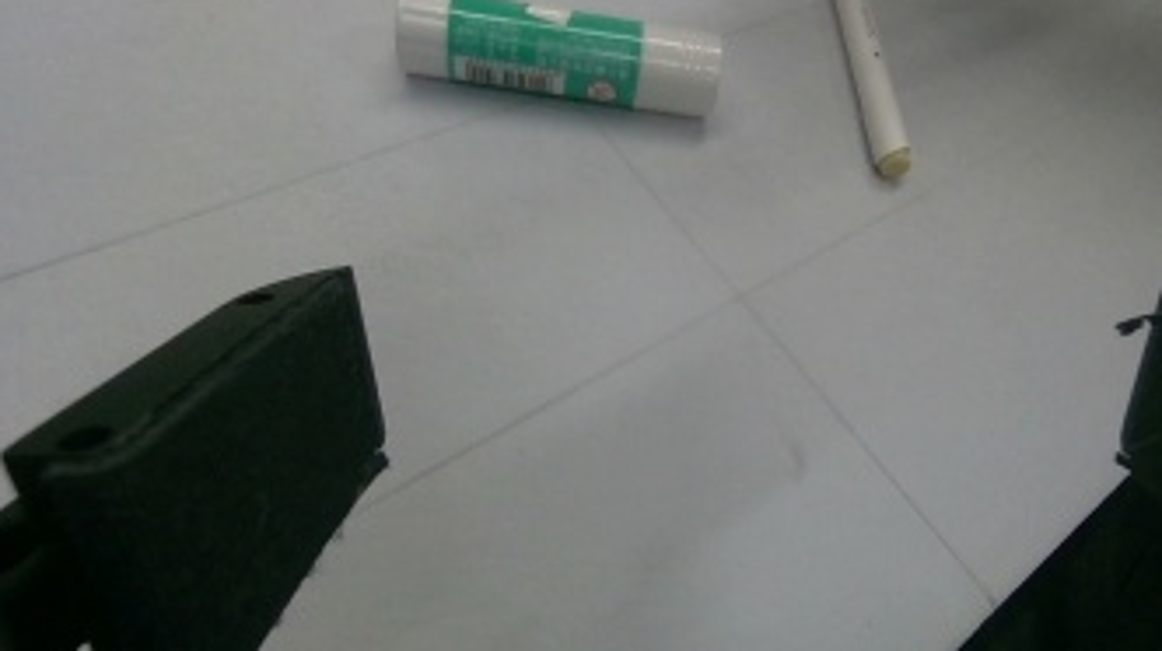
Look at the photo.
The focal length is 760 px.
**Could you tell me whether the glue stick near (474, 40) would fit into a gap 6 cm wide? (yes/no)**
Yes

**What's the physical length of the glue stick near (474, 40)? Measure in cm. Number only.**
9.5

**Find the distance between the glue stick near (474, 40) and the camera. Measure in cm. Number only.**
21.8

